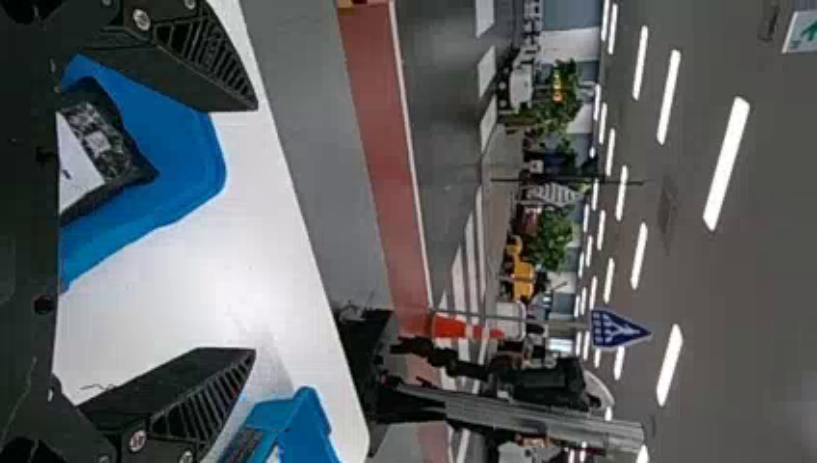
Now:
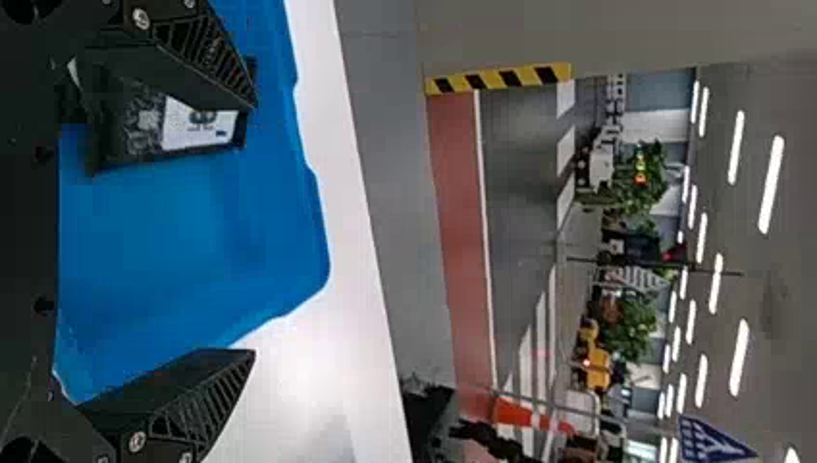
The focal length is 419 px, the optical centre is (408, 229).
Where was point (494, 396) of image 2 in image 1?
[430, 313]
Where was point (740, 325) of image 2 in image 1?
[641, 227]
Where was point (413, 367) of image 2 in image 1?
[349, 296]
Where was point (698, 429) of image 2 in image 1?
[606, 318]
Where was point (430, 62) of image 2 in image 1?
out of view
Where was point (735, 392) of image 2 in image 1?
[635, 285]
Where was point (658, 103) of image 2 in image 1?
[572, 21]
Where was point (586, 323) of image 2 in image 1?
[511, 239]
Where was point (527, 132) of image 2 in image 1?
[447, 51]
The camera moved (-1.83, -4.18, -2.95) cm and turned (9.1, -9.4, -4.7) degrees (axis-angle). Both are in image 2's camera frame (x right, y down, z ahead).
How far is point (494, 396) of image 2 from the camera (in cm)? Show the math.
Match in image 1: (430, 313)
Lens distortion: small
Without the rotation = (430, 313) rotated by (-9.1, 9.4, 4.7) degrees = (493, 392)
Disparity in y = 392 - 396 = -4 px, too small to triangulate
Depth by eye ~ 409.2 cm
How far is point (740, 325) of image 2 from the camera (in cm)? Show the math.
Match in image 1: (641, 227)
Lens distortion: small
Without the rotation = (641, 227) rotated by (-9.1, 9.4, 4.7) degrees = (743, 323)
Disparity in x = 743 - 740 = 3 px, too small to triangulate
Depth by eye ~ 608.3 cm
